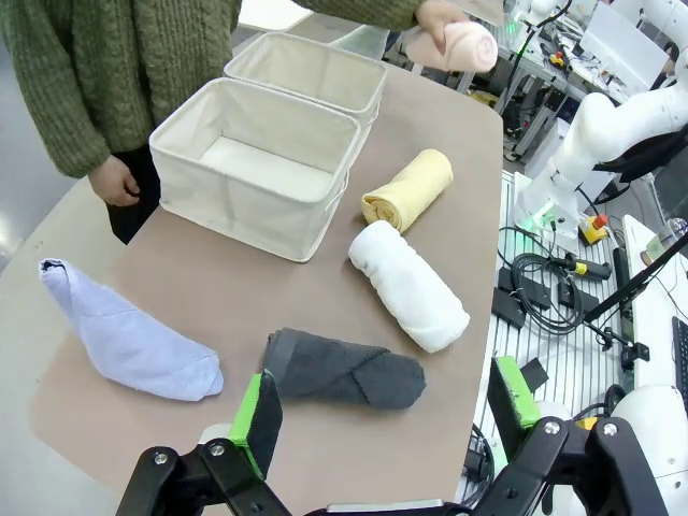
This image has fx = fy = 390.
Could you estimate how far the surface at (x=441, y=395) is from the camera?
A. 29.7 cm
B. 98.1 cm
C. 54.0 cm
C.
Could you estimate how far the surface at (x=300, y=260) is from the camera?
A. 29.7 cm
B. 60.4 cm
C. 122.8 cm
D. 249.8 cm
B.
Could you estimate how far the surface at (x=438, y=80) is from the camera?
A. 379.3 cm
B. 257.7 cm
B.
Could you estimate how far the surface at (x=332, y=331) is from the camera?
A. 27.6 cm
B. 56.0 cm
B.
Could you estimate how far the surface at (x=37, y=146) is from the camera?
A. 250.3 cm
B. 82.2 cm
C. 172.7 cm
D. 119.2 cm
C.
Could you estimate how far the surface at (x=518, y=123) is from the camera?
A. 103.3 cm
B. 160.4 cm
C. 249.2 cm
C.
